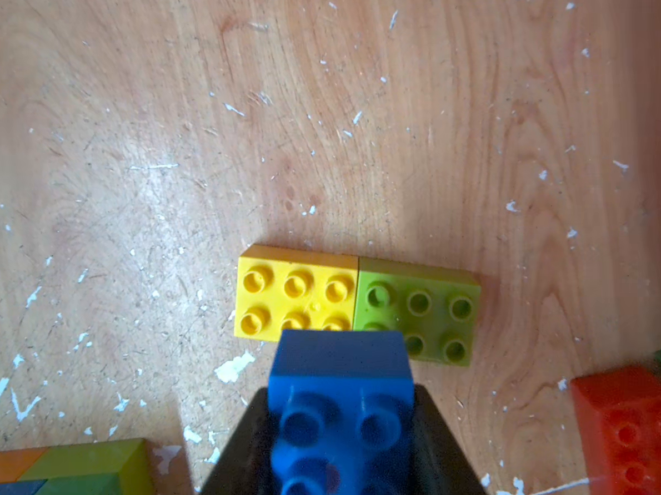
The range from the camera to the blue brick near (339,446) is 0.07 m.
